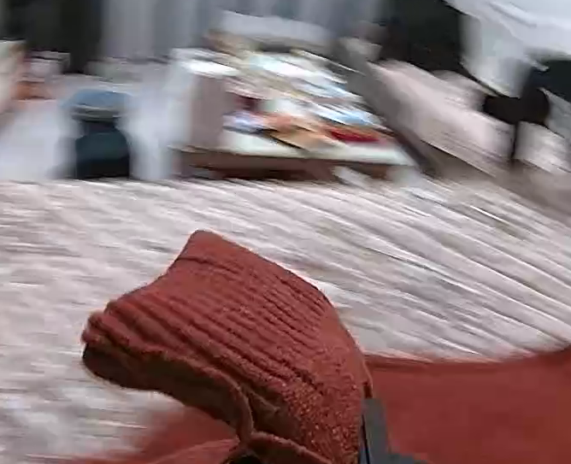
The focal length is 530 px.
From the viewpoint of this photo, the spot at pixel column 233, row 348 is 101 mm away.
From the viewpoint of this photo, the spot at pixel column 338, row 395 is 102 mm away.
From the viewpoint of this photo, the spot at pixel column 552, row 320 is 372 mm away.
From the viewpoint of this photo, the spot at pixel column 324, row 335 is 116 mm away.
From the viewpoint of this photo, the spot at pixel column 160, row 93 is 3287 mm away.
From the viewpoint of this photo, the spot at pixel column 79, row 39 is 3337 mm away.
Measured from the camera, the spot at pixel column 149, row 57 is 3884 mm away.
